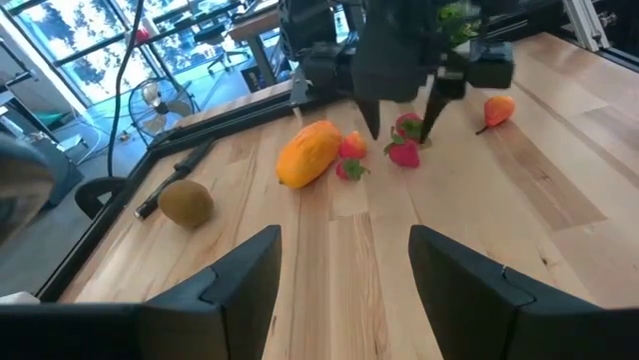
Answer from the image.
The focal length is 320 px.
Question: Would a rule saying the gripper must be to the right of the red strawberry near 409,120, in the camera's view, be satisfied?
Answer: No

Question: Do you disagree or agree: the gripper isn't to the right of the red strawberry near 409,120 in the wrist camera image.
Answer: Agree

